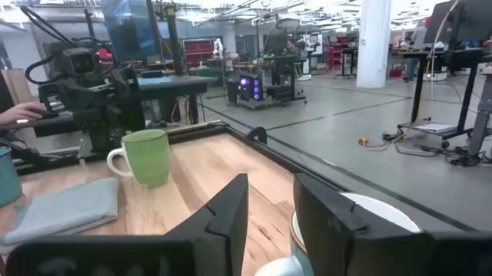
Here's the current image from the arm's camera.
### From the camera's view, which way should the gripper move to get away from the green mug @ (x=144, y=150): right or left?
right

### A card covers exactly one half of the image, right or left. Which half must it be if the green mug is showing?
right

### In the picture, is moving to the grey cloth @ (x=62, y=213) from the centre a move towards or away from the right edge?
away from

